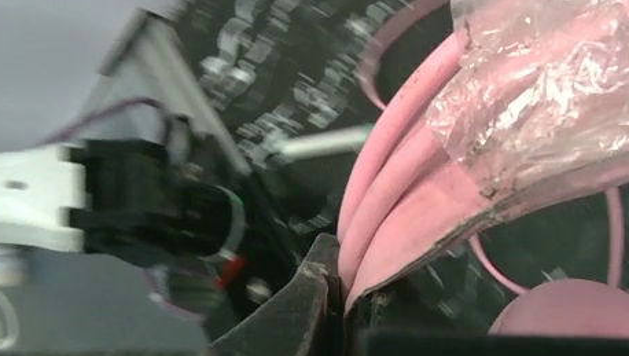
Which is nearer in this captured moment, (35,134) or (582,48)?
(582,48)

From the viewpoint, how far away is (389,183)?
0.10 metres

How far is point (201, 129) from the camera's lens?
606 mm

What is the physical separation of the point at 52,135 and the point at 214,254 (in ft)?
1.21

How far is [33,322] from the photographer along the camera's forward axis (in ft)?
2.45

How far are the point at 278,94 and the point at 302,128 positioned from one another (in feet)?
0.16

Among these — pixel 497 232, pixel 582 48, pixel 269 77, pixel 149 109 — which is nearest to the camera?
pixel 582 48

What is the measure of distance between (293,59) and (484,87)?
18.26 inches

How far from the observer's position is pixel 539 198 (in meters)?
0.08

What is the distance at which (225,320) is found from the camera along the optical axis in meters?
0.53

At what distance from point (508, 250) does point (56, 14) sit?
21.32 inches

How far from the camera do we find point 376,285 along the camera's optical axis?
104 millimetres

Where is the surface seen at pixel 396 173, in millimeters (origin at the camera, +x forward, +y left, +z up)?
(98, -14, 1)

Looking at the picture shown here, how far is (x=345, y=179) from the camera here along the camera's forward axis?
46.8 centimetres

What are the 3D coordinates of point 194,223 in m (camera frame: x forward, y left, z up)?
(0.475, 0.091, -0.035)

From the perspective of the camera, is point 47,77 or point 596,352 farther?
point 47,77

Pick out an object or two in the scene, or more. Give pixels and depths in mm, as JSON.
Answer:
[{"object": "taped pink headband", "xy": [615, 79], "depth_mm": 74}]

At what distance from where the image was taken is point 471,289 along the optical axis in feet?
1.24
